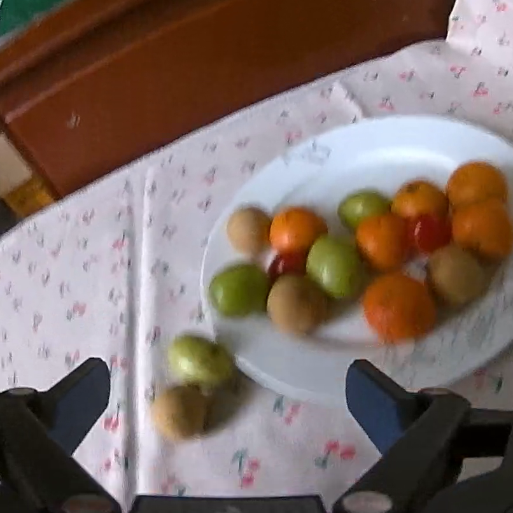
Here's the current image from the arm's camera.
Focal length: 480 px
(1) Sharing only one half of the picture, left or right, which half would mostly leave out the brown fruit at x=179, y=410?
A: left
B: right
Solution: B
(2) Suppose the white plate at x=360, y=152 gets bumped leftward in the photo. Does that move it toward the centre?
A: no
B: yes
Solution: B
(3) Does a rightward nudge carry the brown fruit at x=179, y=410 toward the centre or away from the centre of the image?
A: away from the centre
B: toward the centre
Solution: B
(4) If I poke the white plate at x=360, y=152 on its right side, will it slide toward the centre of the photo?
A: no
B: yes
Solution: B
